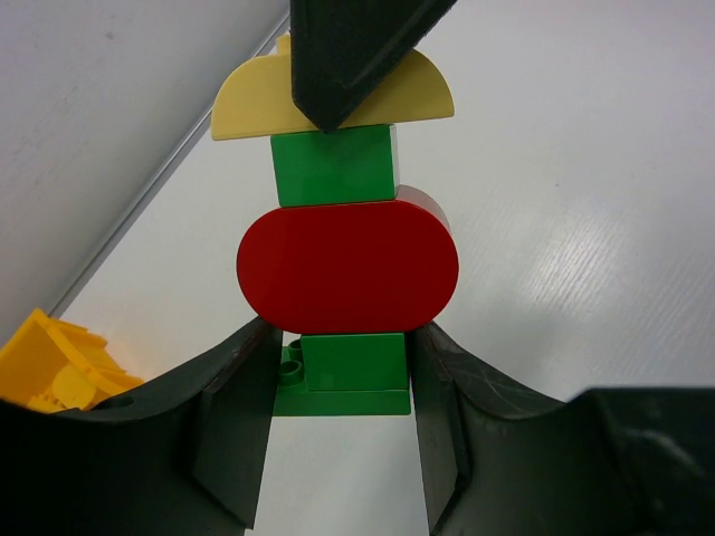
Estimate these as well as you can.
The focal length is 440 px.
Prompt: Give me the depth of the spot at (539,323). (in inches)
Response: Maybe 15.2 in.

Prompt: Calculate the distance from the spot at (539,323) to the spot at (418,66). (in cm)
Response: Approximately 33.0 cm.

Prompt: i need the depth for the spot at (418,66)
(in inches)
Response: That's 4.0 in.

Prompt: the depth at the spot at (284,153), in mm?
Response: Somewhere near 113 mm.

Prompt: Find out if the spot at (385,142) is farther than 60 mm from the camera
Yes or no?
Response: Yes.

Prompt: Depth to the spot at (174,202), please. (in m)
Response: 0.582 m or so.

